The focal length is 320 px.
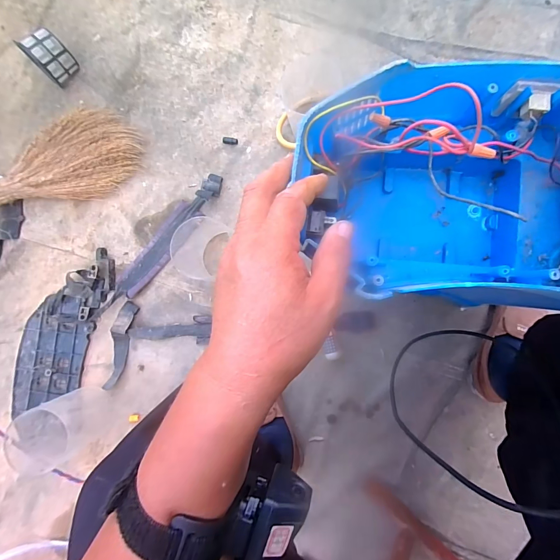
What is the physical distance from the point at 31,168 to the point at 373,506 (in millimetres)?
1034

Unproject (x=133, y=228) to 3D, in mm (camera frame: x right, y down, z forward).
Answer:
(-340, -126, 781)

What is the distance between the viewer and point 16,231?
83.3 cm

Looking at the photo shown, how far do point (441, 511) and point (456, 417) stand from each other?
0.598 ft

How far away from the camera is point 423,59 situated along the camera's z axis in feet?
2.20

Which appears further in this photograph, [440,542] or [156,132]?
[156,132]

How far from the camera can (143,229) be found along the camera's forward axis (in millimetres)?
775

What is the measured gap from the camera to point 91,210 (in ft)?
2.63

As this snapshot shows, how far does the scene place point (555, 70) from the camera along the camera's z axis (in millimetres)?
220

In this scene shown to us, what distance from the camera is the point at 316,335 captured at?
0.638 feet

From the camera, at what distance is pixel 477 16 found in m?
0.64

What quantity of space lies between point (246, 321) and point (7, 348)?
0.91m

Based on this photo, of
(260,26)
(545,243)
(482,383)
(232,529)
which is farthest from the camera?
(260,26)

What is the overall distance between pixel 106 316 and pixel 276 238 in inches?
28.44

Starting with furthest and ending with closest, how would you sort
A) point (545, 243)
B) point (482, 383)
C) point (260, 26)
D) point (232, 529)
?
point (260, 26) → point (482, 383) → point (545, 243) → point (232, 529)

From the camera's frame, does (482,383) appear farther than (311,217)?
Yes

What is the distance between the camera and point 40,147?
0.77m

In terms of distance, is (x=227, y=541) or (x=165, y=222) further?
(x=165, y=222)

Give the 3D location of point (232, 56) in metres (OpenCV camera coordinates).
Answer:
(-0.111, -0.536, 0.745)

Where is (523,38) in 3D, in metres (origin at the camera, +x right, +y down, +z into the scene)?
(0.527, -0.522, 0.618)

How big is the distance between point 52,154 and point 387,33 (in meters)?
0.82

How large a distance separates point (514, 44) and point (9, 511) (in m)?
1.54

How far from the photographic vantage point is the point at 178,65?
29.95 inches
